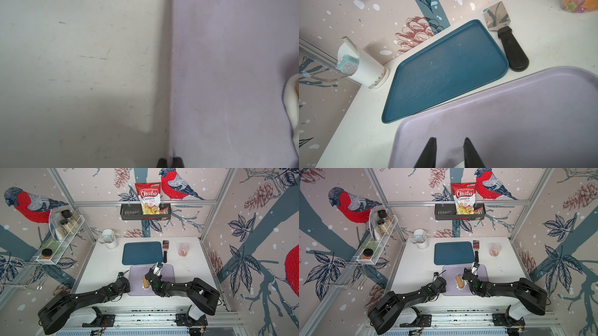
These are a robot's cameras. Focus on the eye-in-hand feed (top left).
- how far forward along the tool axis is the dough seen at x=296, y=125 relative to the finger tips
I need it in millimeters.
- 28mm
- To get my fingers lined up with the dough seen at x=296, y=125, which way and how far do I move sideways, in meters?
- Right: 0.104m
